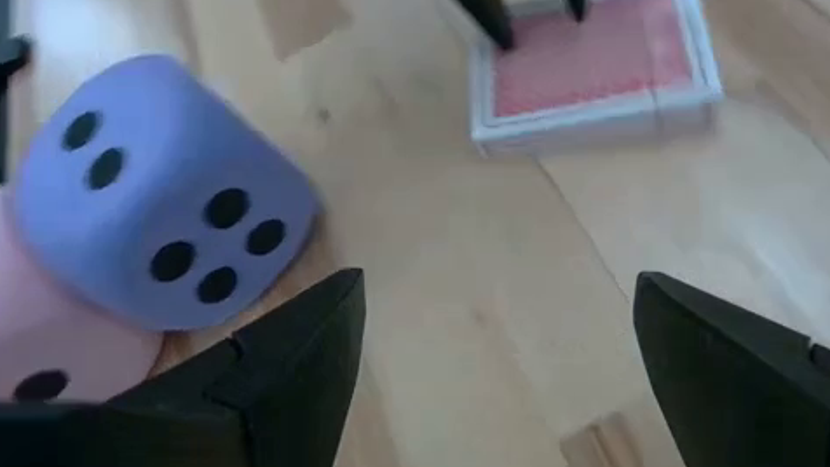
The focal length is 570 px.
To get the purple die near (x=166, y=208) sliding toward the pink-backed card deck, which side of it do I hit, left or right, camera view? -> left
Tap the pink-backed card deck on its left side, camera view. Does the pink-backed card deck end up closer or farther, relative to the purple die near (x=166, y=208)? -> farther
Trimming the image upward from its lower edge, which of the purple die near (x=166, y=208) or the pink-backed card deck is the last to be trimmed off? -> the pink-backed card deck
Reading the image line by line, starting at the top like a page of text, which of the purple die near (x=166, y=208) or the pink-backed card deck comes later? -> the purple die
